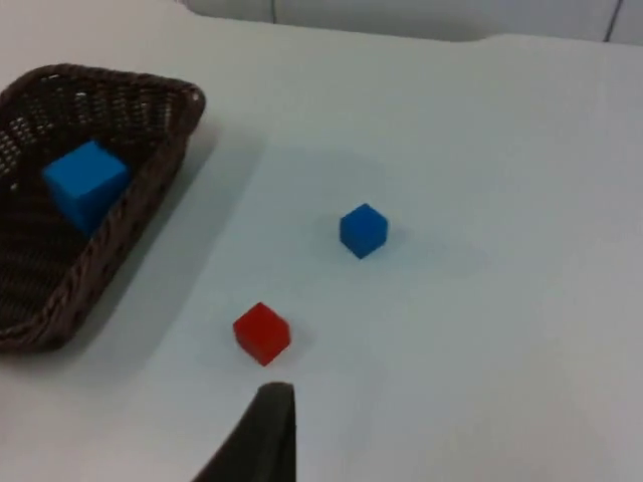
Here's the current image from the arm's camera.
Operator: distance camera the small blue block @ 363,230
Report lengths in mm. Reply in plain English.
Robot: 494 millimeters.
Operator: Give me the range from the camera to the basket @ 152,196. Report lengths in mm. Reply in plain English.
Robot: Estimated at 519 millimeters.
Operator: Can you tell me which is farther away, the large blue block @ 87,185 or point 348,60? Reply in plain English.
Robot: Probably point 348,60.
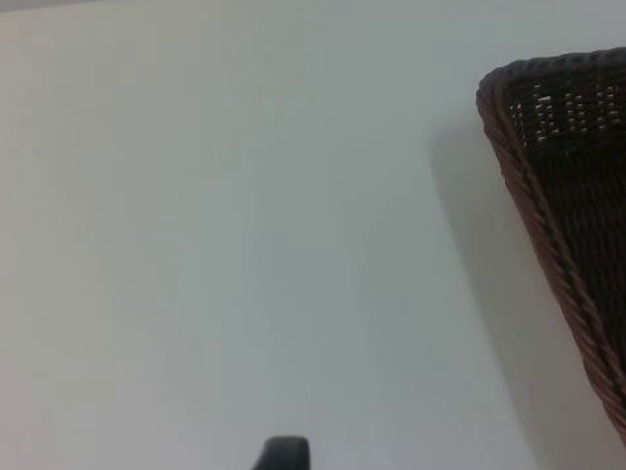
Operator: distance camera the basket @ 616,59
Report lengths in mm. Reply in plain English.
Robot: 539 millimeters.
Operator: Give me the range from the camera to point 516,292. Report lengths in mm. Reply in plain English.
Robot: Estimated at 494 millimeters.
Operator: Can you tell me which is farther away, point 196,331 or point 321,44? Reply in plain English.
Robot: Probably point 321,44.
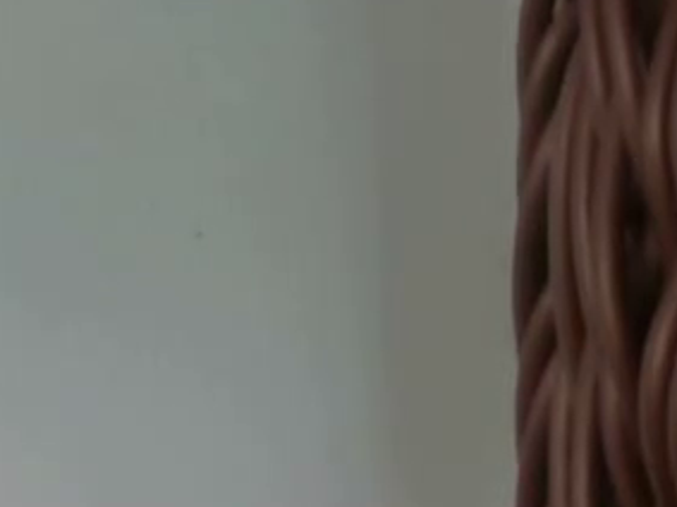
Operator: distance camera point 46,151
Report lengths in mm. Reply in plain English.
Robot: 286 millimeters.
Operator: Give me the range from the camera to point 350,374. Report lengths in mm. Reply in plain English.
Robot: Estimated at 326 millimeters.
